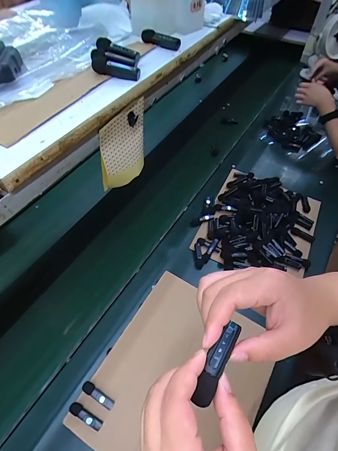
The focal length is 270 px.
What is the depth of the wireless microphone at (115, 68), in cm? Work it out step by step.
Edges: (91, 63), (140, 74)
Real size parallel to the image plane ~ 6.7 cm
Size in pixels = sqrt((140 - 91)**2 + (74 - 63)**2) = 50 px
Depth = focal length * real size / size in pixels = 270 * 6.7 / 50 = 36.2 cm
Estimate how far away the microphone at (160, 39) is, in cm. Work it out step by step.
Edges: (141, 34), (180, 45)
Real size parallel to the image plane ~ 6.5 cm
Size in pixels = sqrt((180 - 141)**2 + (45 - 34)**2) = 41 px
Depth = focal length * real size / size in pixels = 270 * 6.5 / 41 = 42.8 cm
